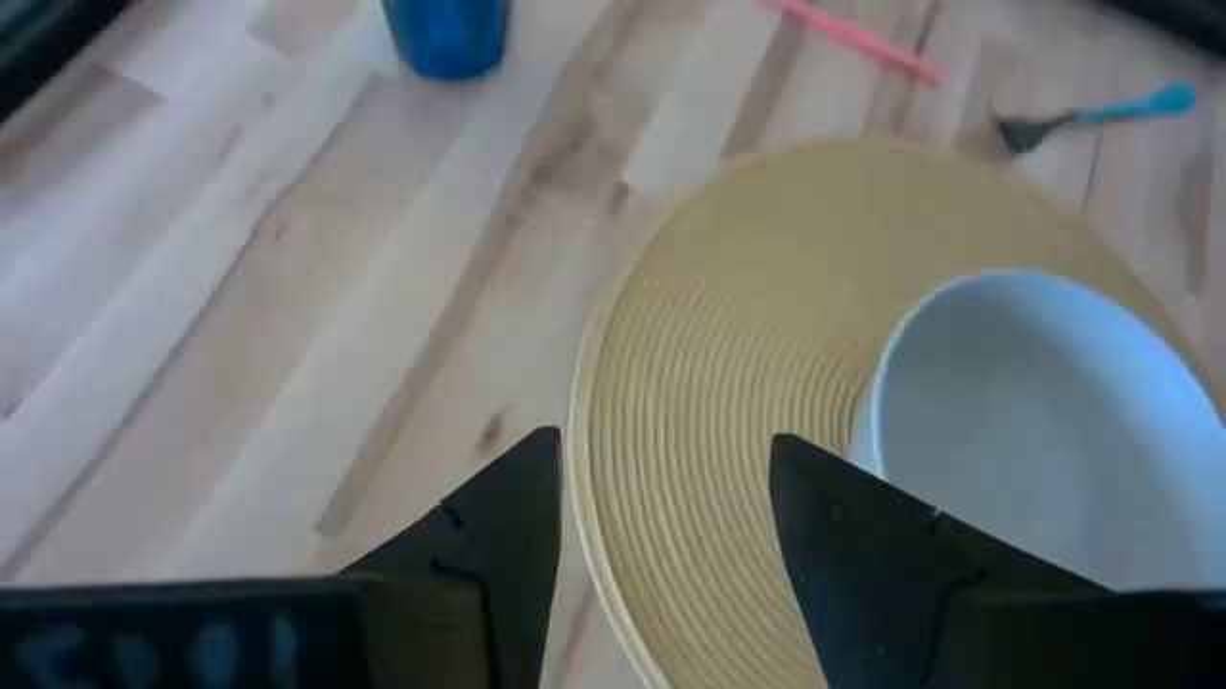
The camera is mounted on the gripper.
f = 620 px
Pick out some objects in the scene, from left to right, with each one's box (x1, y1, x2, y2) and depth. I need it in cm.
- round woven placemat: [567, 140, 1190, 689], 32.7 cm
- pink plastic stick: [759, 0, 942, 86], 40.6 cm
- white bowl: [851, 272, 1226, 589], 32.3 cm

